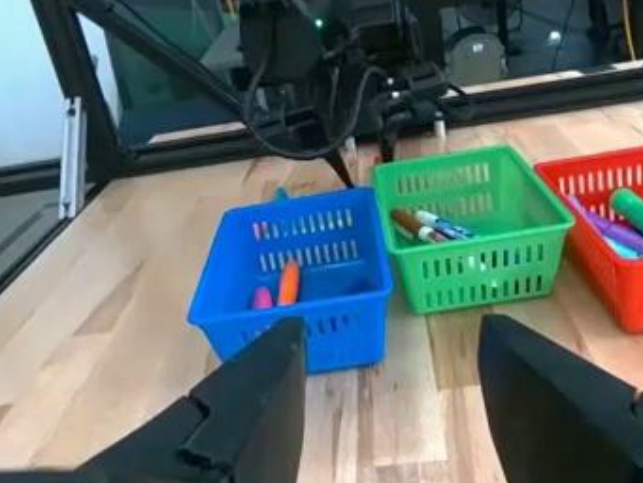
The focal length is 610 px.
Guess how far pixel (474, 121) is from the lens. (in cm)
73

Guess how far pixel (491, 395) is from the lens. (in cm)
10

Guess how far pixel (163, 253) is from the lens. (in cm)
56

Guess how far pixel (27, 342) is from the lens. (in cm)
46

